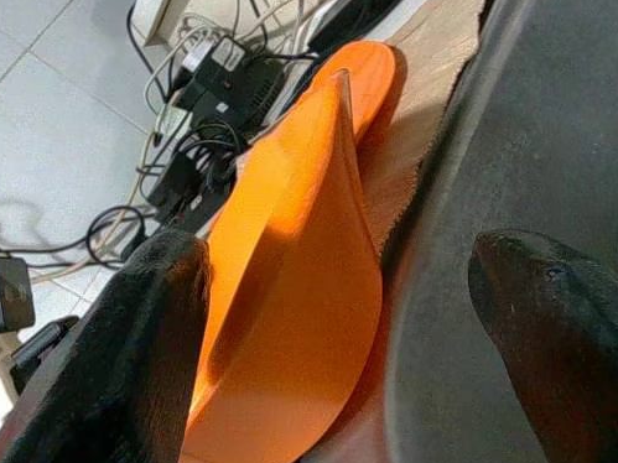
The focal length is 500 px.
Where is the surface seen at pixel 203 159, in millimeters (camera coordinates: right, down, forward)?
(-141, -98, 652)

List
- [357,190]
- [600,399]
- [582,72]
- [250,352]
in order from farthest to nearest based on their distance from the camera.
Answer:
1. [582,72]
2. [357,190]
3. [250,352]
4. [600,399]

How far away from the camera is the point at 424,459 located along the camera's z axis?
16.9cm

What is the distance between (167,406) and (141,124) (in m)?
0.822

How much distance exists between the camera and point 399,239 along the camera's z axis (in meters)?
0.214

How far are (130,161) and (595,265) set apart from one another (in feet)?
2.699

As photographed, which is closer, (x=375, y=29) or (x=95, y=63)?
(x=375, y=29)

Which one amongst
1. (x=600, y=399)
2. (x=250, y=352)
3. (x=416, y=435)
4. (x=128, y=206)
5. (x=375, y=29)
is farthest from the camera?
(x=128, y=206)

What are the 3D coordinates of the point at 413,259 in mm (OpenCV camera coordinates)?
(43, 11, 207)

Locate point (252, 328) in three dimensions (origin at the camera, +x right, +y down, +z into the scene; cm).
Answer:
(-1.3, 2.2, 11.2)

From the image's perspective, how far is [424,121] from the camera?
242mm

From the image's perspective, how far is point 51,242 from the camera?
76.5 centimetres

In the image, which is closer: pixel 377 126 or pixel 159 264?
pixel 159 264

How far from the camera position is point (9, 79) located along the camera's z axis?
76.0cm

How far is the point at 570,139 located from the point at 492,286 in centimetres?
20.0

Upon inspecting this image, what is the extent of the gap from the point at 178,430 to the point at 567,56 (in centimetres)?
26.9

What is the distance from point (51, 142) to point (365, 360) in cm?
76.6

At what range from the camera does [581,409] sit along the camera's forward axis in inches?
2.79

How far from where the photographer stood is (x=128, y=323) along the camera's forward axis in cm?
6.6

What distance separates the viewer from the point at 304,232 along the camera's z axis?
4.71 inches

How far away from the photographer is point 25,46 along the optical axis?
0.768 metres

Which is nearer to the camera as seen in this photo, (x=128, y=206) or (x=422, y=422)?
(x=422, y=422)

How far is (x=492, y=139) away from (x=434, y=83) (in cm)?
4.6
